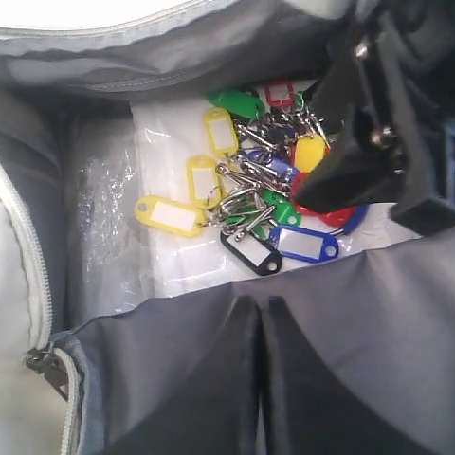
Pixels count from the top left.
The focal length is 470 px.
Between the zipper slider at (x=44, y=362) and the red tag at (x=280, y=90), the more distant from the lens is the red tag.
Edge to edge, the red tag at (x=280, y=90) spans 2 cm.
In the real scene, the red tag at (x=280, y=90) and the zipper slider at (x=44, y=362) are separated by 27 cm, point to point.
